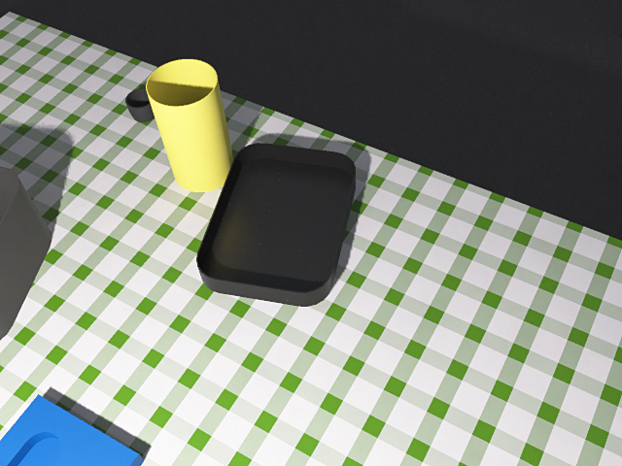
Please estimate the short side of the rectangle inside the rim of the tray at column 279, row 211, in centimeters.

about 15.4 cm

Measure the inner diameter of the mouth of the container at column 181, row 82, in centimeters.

about 8.0 cm

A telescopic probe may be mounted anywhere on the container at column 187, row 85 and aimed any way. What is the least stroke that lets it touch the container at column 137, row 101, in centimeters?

about 8.5 cm

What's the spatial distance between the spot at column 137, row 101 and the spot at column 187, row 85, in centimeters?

about 16.4 cm

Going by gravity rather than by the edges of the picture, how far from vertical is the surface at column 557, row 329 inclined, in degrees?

about 90 degrees

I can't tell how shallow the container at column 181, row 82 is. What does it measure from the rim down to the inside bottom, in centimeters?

about 14.3 cm

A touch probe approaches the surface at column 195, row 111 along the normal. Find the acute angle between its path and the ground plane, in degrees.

about 0 degrees

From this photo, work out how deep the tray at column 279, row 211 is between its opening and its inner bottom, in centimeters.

about 2.7 cm

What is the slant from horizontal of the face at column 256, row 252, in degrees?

about 0 degrees

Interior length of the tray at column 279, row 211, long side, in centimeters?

about 21.1 cm

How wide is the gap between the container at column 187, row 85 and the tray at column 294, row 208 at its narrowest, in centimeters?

about 0.5 cm

